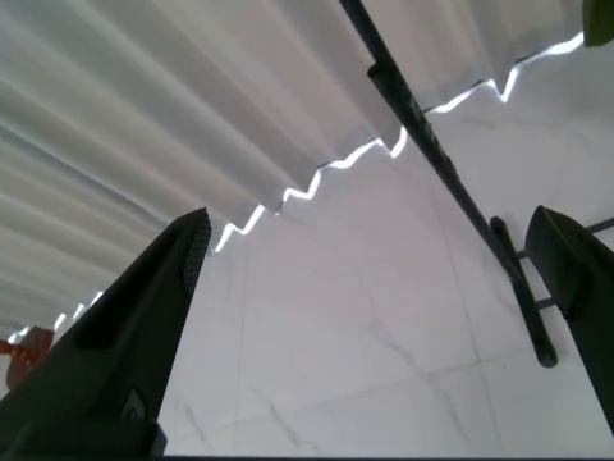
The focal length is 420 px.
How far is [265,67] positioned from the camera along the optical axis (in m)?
1.27

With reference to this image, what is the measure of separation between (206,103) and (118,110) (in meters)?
0.27

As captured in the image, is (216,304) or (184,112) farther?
(216,304)

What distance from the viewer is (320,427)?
1.17 metres

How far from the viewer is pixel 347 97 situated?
1363 millimetres

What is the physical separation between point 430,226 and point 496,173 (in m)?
0.25

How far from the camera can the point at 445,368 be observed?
1.04m

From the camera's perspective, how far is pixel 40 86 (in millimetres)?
1240

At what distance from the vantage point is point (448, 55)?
1276mm

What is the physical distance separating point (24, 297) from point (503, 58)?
233.4cm

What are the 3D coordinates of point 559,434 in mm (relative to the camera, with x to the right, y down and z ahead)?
(532, 430, 834)

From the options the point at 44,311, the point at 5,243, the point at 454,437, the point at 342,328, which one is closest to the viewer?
the point at 454,437

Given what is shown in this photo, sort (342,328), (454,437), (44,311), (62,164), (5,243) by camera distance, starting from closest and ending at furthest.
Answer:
(454,437) → (342,328) → (62,164) → (5,243) → (44,311)

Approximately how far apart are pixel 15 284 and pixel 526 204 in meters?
2.18

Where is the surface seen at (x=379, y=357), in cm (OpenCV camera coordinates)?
(20.5, 35.7, 115.8)

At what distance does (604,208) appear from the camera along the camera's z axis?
97.6cm

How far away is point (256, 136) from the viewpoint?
1.46m

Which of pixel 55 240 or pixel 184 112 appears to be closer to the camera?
pixel 184 112

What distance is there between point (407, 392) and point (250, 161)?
95.2 cm

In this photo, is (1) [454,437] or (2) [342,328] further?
(2) [342,328]

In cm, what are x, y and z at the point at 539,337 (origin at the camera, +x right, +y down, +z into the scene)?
(52.8, 24.2, 90.7)

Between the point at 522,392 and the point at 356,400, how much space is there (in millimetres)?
433

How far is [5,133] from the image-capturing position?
4.448ft
